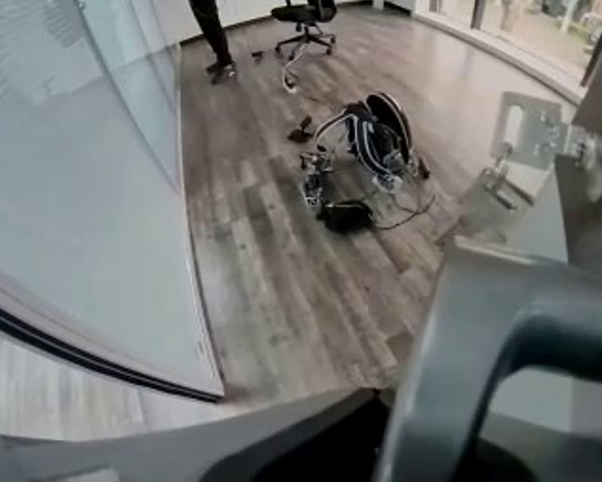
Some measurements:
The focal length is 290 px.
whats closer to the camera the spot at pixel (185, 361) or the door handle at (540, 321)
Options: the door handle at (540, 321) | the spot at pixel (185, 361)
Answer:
the door handle at (540, 321)
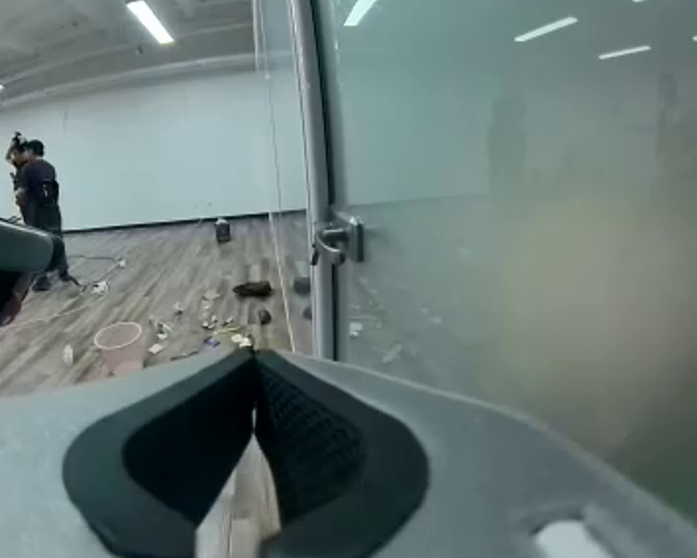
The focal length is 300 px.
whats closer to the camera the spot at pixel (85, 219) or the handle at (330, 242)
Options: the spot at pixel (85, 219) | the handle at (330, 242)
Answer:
the handle at (330, 242)
